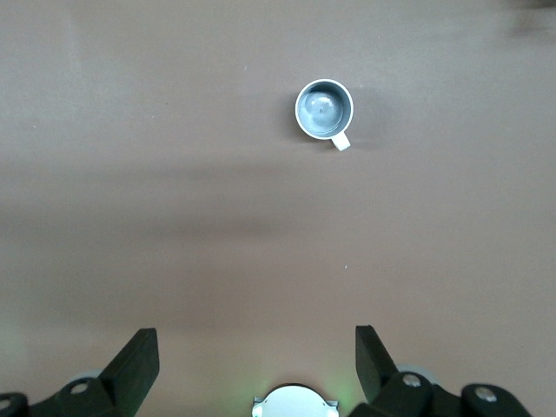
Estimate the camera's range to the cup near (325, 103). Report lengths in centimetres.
The camera is 56.0 centimetres from the cup near (325, 103).
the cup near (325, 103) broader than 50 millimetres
Yes.
